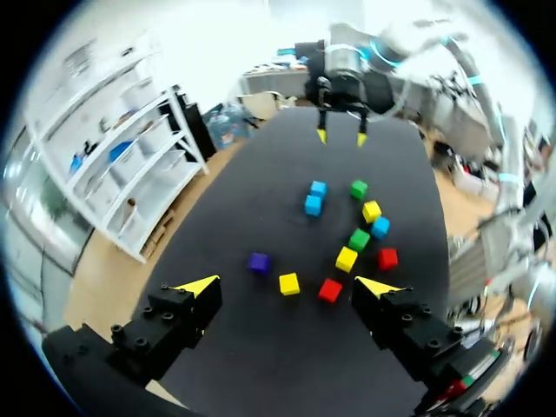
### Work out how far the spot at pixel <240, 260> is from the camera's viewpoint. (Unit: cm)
36.7 centimeters

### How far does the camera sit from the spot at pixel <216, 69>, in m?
1.987 meters

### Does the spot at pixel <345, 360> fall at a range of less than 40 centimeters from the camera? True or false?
True

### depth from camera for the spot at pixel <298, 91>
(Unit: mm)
2913 millimeters

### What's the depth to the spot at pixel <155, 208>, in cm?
136.5 centimeters

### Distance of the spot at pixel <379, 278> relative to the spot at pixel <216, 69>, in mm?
3100 millimeters

